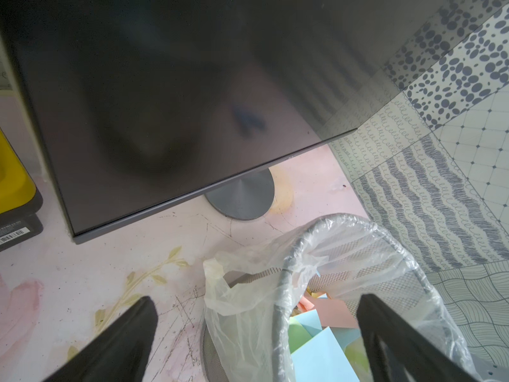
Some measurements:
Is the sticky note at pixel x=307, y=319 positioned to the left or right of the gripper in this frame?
Right.
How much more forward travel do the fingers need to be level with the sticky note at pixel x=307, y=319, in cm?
9.6 centimeters.
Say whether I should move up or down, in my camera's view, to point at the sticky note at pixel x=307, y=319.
Down.
